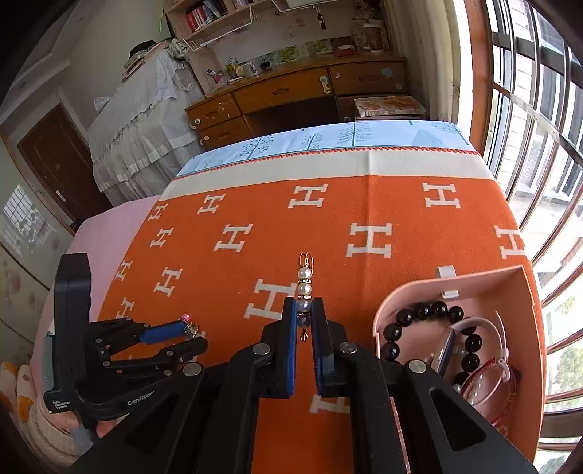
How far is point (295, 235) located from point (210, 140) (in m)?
1.242

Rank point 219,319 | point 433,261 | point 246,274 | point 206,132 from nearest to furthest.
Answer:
point 433,261 < point 219,319 < point 246,274 < point 206,132

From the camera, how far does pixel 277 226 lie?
27.3 centimetres

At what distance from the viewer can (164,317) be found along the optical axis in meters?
0.244

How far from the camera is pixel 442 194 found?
0.229 metres

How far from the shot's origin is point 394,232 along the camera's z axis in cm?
22.1

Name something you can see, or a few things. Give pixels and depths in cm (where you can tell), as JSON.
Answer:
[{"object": "wooden desk", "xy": [292, 91], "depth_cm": 85.6}, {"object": "pink jewelry box", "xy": [485, 288], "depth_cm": 13.6}, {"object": "dangling pearl earring", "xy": [304, 283], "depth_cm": 12.5}, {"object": "black bead bracelet", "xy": [423, 310]}, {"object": "white bangle", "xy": [485, 325]}]

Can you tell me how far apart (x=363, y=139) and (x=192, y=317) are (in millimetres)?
376

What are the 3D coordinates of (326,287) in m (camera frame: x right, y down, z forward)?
(0.024, 0.035, 0.209)

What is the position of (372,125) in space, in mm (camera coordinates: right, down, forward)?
(139, -242, 368)

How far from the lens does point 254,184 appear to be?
34.6 centimetres

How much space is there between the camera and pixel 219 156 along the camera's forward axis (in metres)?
0.474

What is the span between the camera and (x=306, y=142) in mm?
389

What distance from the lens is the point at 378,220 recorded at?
23.5cm

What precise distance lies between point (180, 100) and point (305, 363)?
5.048 feet

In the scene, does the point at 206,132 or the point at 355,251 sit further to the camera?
the point at 206,132

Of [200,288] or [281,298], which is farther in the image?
[200,288]
